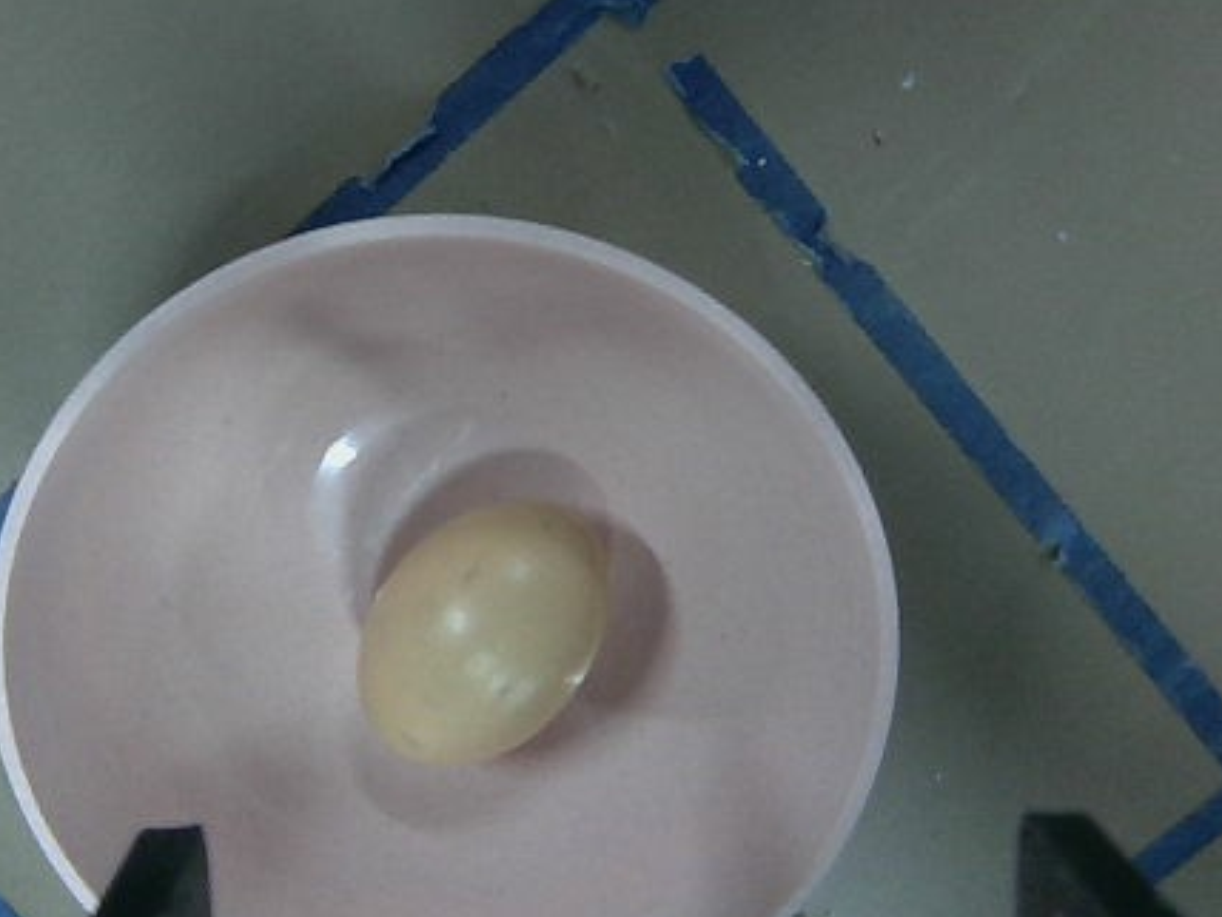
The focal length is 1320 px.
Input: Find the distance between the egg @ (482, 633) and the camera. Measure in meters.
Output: It's about 0.245 m away.
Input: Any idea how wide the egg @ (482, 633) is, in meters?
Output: Close to 0.046 m.
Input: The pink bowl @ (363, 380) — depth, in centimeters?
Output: Close to 26.3 cm.
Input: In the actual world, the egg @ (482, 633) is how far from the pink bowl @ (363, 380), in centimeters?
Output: ~5.6 cm
